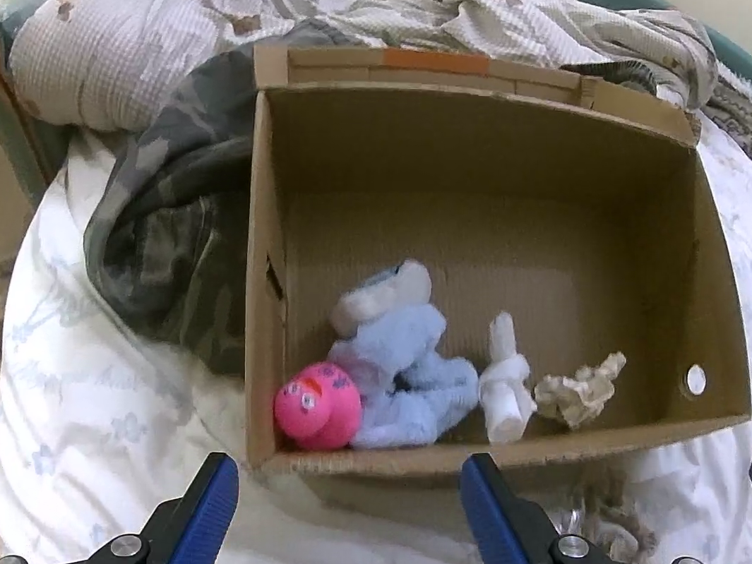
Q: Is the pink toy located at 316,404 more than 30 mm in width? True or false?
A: true
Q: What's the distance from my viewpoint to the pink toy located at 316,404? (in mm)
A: Maybe 206 mm.
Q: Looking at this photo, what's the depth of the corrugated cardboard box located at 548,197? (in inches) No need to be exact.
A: The depth is 11 in.
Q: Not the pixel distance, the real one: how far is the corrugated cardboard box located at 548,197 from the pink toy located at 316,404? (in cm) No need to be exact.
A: Looks like 23 cm.
